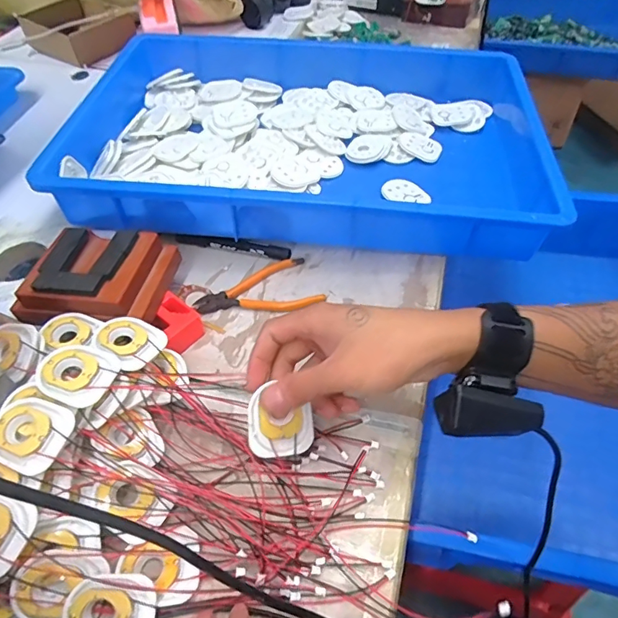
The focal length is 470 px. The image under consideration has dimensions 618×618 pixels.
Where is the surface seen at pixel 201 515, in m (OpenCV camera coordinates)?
(-0.080, 0.154, 0.348)

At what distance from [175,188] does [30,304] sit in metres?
0.172

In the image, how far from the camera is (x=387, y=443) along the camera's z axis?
381 millimetres

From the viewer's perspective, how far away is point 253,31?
2.916ft

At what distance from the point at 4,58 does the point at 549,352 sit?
3.406 ft

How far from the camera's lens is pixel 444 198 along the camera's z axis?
1.797ft

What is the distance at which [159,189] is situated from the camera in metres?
0.465

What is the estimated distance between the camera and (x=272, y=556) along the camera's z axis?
0.328 metres

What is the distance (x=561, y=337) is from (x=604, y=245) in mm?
621

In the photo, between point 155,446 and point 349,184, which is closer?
point 155,446

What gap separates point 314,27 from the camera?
2.927ft

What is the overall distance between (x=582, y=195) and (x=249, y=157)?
1.817ft

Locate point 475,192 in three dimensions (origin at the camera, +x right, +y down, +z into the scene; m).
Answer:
(0.200, -0.139, 0.561)

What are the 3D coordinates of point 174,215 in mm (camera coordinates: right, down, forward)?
(-143, -100, 499)

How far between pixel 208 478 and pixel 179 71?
602mm

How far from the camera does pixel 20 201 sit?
1.887 feet

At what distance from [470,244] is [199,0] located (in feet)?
2.284

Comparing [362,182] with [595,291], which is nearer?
[362,182]

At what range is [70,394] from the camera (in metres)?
0.353

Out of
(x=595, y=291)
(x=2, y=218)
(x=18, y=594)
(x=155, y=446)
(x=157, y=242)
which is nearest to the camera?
(x=18, y=594)

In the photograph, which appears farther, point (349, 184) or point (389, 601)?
point (349, 184)

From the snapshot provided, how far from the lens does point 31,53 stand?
0.871 metres

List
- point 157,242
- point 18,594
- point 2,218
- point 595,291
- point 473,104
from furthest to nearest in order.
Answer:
point 595,291 → point 473,104 → point 2,218 → point 157,242 → point 18,594
